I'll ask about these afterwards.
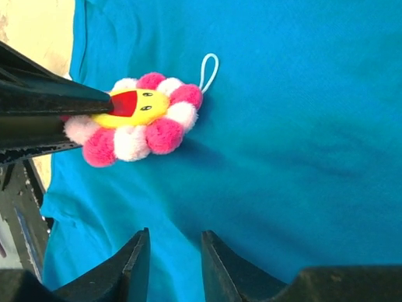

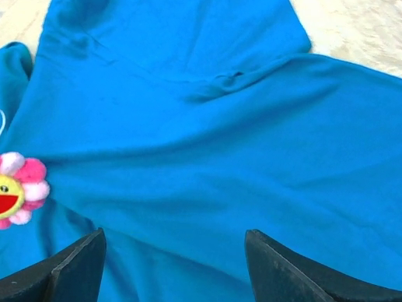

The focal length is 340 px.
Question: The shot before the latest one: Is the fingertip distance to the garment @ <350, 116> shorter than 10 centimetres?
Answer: Yes

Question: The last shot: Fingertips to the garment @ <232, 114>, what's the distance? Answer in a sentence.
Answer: The separation between the fingertips and the garment @ <232, 114> measures 13.0 centimetres.

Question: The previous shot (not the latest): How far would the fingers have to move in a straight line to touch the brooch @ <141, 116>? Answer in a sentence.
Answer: The straight-line distance between the gripper tips and the brooch @ <141, 116> is 5.3 centimetres.

